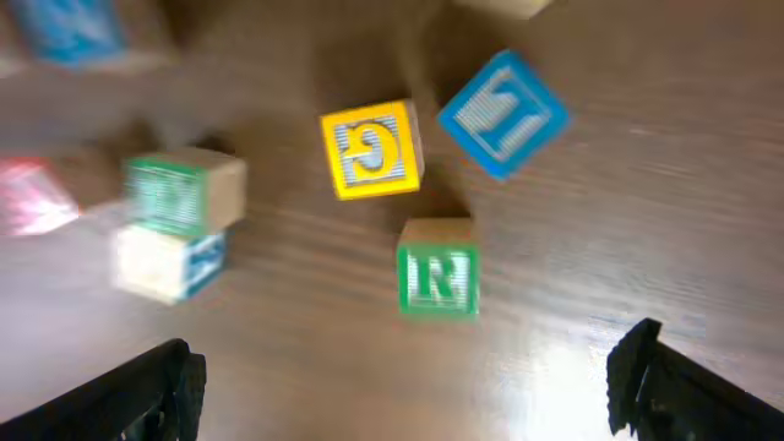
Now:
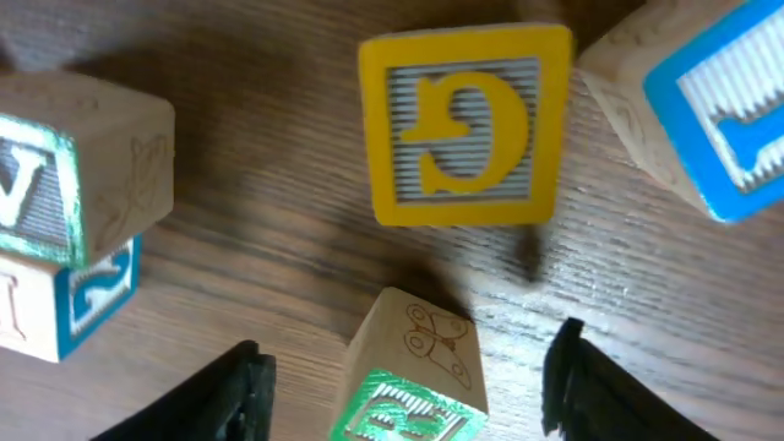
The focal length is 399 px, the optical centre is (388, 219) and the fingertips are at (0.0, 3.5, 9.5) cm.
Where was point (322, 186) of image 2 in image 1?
[322, 197]
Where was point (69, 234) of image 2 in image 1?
[198, 219]
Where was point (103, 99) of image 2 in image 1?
[211, 157]
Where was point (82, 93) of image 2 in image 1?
[201, 155]
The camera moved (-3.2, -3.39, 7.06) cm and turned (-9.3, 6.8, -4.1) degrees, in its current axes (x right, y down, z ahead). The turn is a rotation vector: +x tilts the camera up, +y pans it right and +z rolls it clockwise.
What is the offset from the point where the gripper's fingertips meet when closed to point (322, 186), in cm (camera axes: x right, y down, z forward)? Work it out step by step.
In image 1: (322, 197)
Lens distortion: small
Without the rotation = (322, 197) rotated by (9.3, -6.8, 4.1) degrees = (274, 123)
Disparity in y = 123 − 186 = -63 px
Pixels from centre = 123 − 219 = -96 px
Depth = (focal length × move down − pixels from centre × move ahead) ÷ disparity = (399 × (-3.39) − (-96) × 7.06) ÷ (-63) = (-1352.61 − (-677.76)) ÷ (-63) = -674.85 ÷ (-63) = 10.7 cm
Right of the camera = (x − centre x) × depth ÷ focal length = (322 − 388) × 10.7 ÷ 399 = -1.8 cm
Down from the camera = (y − centre y) × depth ÷ focal length = (186 − 219) × 10.7 ÷ 399 = -0.9 cm
Offset = (right, down, depth) − fingertips = (-1.8, -0.9, 10.7) − (0.0, 3.5, 9.5) = (-1.8, -4.4, 1.2) cm
Is that point where the fingertips would close? no
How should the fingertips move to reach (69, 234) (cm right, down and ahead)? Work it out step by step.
In image 1: (198, 219)
Lens distortion: small
Without the rotation = (198, 219) rotated by (9.3, -6.8, 4.1) degrees = (135, 135)
Disparity in y = 135 − 234 = -99 px
Pixels from centre = 135 − 219 = -84 px
Depth = (focal length × move down − pixels from centre × move ahead) ÷ disparity = (399 × (-3.39) − (-84) × 7.06) ÷ (-99) = (-1352.61 − (-593.04)) ÷ (-99) = -759.57 ÷ (-99) = 7.7 cm
Right of the camera = (x − centre x) × depth ÷ focal length = (69 − 388) × 7.7 ÷ 399 = -6.2 cm
Down from the camera = (y − centre y) × depth ÷ focal length = (234 − 219) × 7.7 ÷ 399 = 0.3 cm
Offset = (right, down, depth) − fingertips = (-6.2, 0.3, 7.7) − (0.0, 3.5, 9.5) = (-6.2, -3.2, -1.8) cm
Is that point where the fingertips would close? no
